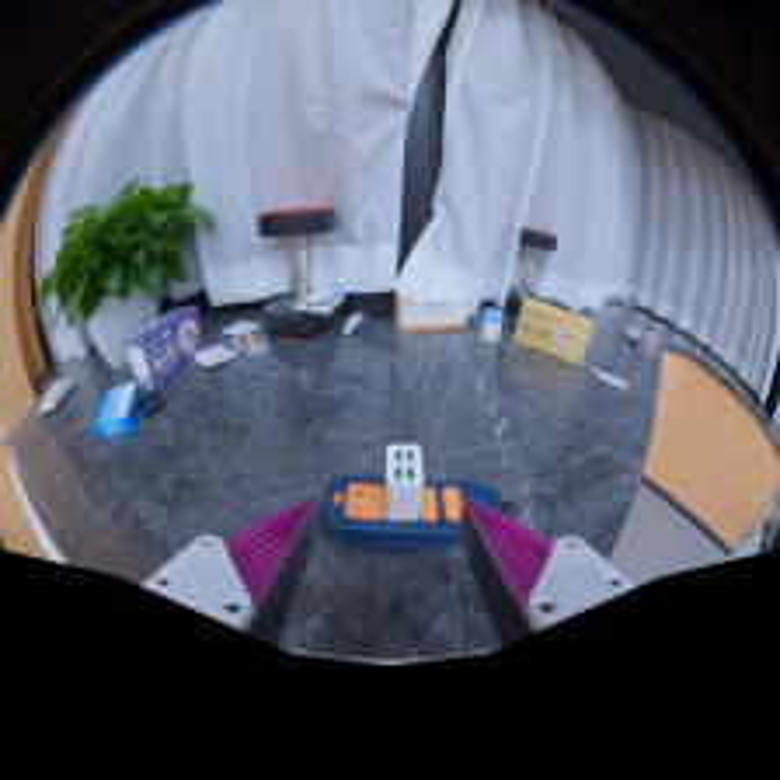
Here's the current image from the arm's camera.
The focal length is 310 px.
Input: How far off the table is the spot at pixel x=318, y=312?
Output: Its height is 6.2 centimeters.
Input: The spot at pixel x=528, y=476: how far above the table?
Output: Its height is 0.0 centimeters.
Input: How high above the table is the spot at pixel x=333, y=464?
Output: Its height is 0.0 centimeters.
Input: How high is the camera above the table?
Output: The camera is at 26.9 centimeters.
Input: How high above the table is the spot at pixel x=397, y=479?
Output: Its height is 8.6 centimeters.
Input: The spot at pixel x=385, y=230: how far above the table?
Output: Its height is 21.4 centimeters.
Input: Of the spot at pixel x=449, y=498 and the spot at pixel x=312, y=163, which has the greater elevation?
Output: The spot at pixel x=312, y=163 is higher.
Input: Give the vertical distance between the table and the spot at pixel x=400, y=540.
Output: Its height is 1.9 centimeters.
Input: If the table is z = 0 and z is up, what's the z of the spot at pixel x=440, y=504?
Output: It's 3.3 centimeters up.
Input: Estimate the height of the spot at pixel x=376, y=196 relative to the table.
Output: Its height is 29.1 centimeters.
